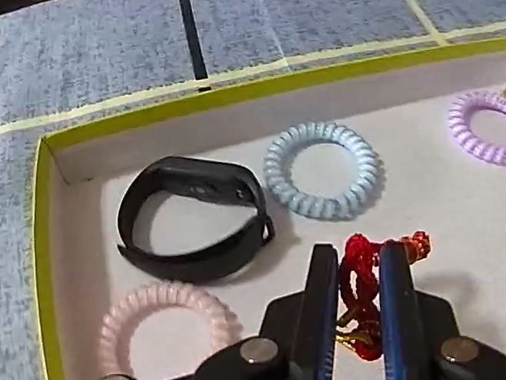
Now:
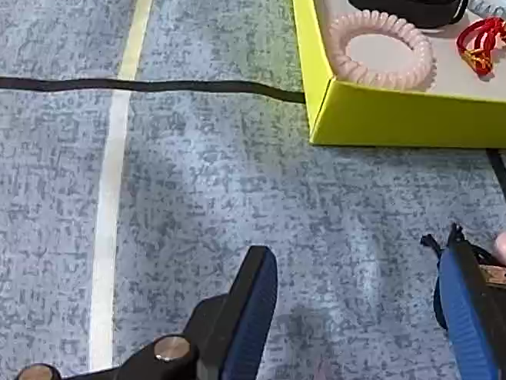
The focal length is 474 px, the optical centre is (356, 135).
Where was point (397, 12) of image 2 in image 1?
[179, 274]
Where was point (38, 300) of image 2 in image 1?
out of view
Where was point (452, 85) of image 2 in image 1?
hidden
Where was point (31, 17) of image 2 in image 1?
out of view
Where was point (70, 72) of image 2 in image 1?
out of view
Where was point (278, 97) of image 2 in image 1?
out of view
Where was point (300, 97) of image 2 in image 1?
out of view
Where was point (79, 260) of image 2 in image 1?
out of view
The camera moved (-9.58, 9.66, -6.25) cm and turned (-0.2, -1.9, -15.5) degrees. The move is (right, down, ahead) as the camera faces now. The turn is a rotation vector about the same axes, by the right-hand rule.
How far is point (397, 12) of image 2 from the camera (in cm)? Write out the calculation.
In image 1: (179, 274)
Lens distortion: too large to triangulate
Depth ≈ 23.5 cm
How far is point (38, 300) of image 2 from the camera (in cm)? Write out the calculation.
In image 1: out of view, so can't triangulate
Depth ≈ 11.2 cm
